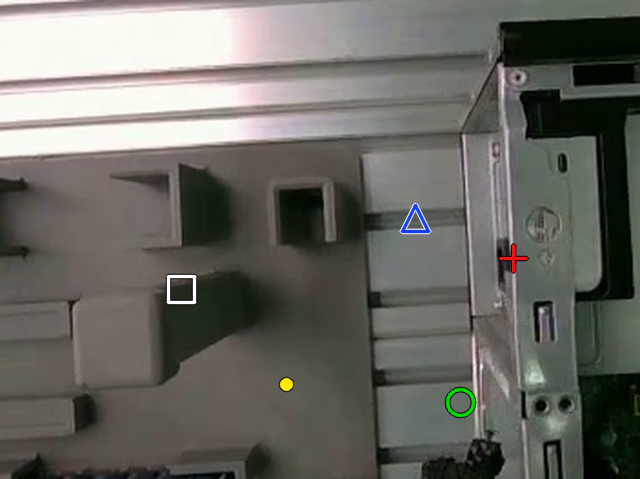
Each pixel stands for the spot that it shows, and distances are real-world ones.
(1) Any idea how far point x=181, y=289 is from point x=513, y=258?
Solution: 132 mm
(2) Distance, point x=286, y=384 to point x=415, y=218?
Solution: 105 mm
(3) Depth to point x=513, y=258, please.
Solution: 192 mm
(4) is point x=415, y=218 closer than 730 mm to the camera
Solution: yes
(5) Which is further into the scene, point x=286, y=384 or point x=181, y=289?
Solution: point x=286, y=384
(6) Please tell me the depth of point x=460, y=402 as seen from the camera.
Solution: 362 mm
